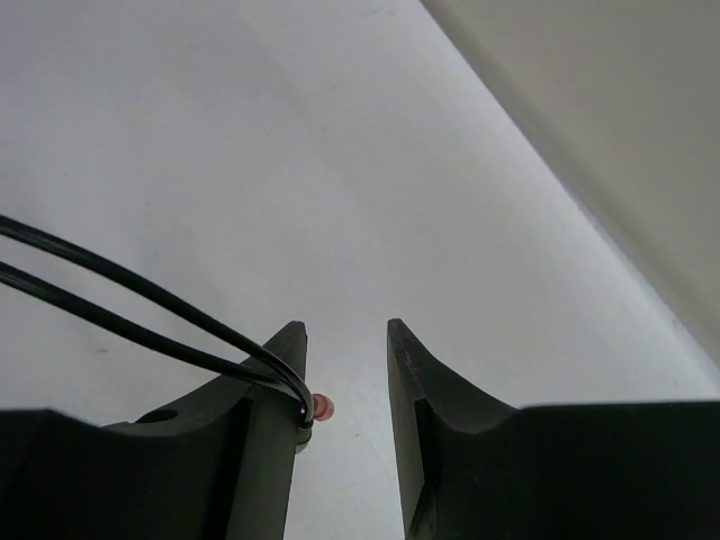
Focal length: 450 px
When the spot at <484, 125> and the spot at <651, 61> are compared by distance to the camera, the closer is the spot at <651, 61>.
From the look of it, the spot at <663, 345> is 466 mm from the camera.
Going straight from the spot at <663, 345> to the spot at <484, 125> covers 315 mm.
